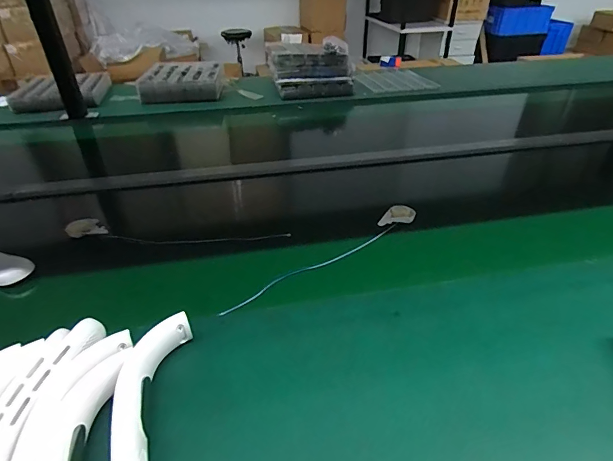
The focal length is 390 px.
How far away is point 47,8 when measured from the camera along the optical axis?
979 mm

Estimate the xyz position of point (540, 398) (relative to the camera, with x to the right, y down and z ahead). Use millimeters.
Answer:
(238, 171, 392)

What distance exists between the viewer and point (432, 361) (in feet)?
1.417

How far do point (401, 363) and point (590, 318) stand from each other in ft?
0.839

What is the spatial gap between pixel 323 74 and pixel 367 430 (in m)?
1.194

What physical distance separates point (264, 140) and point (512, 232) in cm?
106.7

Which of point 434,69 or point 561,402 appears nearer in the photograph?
point 561,402

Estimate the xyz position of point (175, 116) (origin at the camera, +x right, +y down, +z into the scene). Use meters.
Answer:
(-0.433, -0.377, 1.278)

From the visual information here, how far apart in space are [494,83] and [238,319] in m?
2.197

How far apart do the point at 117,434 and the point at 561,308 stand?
1.710 ft

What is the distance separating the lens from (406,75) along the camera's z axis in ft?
5.118

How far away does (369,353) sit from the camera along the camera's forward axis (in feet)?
1.452

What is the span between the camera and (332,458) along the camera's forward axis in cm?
35.1

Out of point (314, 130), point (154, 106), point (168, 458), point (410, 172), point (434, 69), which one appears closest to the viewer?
point (168, 458)

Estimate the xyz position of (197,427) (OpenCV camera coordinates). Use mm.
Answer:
(-103, 186, 365)

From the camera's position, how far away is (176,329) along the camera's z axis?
43.4cm

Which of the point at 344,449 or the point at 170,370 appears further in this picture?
the point at 170,370

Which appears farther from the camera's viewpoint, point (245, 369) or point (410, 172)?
point (410, 172)

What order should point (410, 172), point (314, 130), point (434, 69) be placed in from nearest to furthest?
point (314, 130) → point (434, 69) → point (410, 172)

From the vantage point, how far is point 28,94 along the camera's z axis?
1289 mm

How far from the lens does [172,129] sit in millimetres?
1318

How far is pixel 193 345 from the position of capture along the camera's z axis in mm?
449

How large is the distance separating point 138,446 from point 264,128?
1.261 metres
